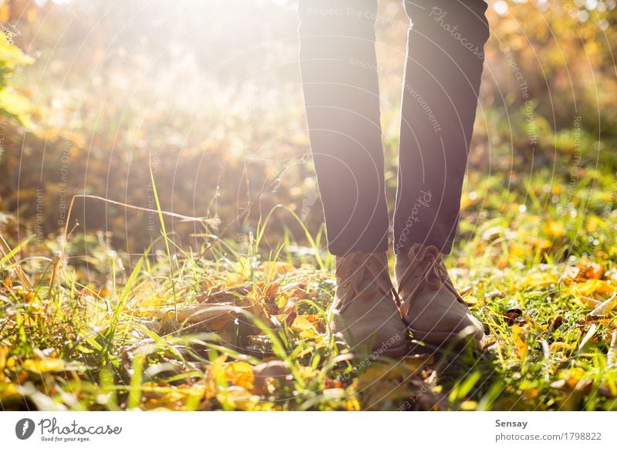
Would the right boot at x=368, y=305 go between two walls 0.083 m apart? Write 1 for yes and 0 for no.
0
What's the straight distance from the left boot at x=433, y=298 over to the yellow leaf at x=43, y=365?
Looks like 0.60 m.
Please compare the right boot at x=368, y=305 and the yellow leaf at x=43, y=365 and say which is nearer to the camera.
The yellow leaf is in front.
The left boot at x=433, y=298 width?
Looks like 0.10 m.
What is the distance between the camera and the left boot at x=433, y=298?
It's 1.23 m away.
